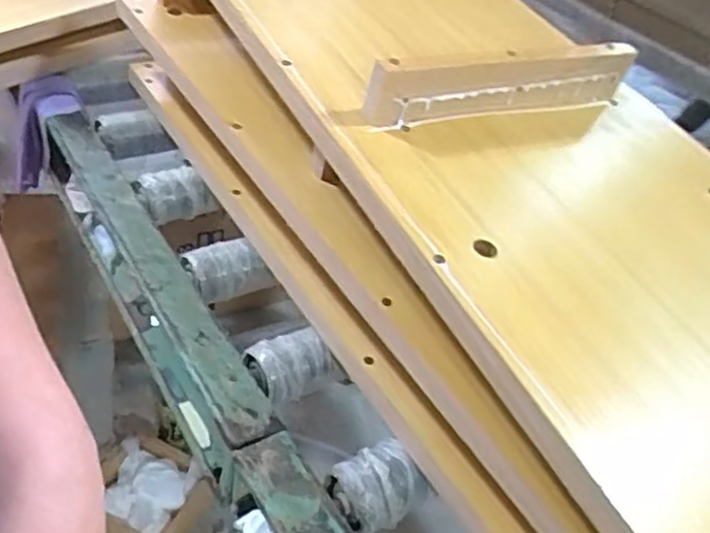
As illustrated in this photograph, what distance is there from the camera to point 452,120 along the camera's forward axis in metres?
0.662

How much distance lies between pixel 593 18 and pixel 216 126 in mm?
1253

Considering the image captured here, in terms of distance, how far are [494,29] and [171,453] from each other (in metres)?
0.922

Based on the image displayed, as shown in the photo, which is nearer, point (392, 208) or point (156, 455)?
point (392, 208)

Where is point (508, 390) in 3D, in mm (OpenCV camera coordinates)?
(102, 83, 475)

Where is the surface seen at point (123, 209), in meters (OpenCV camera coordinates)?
(-0.259, -0.063, 0.774)

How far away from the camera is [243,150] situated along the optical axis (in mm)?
712

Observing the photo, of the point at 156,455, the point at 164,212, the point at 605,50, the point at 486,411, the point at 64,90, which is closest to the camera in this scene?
the point at 486,411

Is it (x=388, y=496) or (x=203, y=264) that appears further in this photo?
(x=203, y=264)

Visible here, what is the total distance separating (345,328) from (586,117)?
343 millimetres

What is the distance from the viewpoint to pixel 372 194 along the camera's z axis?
55.9 cm

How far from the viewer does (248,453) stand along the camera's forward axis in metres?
0.575

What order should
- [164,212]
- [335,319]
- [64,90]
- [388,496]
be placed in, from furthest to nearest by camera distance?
[64,90] → [164,212] → [335,319] → [388,496]

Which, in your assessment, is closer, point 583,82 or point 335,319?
point 335,319

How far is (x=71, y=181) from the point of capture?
2.952ft

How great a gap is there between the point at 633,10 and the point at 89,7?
3.874 ft

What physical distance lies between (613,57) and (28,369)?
2.150 ft

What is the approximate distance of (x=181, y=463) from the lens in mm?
1270

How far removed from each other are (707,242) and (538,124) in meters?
0.197

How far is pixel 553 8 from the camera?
1.693m

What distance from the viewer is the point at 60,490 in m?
0.250

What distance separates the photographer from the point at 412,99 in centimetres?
62.7

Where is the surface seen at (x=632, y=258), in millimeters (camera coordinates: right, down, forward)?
(270, -8, 699)
